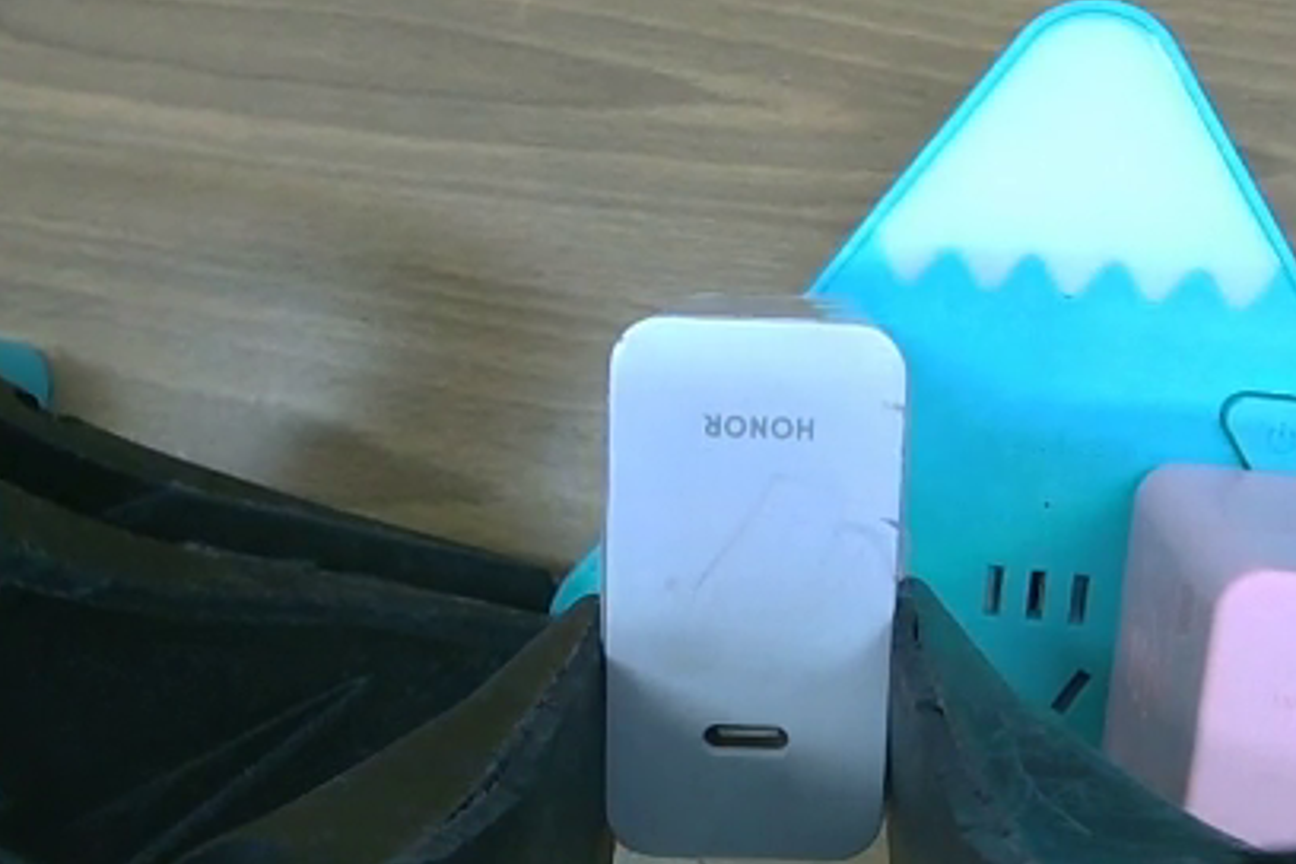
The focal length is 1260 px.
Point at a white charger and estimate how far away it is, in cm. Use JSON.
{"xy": [751, 414], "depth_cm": 12.3}
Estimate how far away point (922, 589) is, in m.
0.141
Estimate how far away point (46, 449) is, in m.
0.162
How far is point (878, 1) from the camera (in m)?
0.233
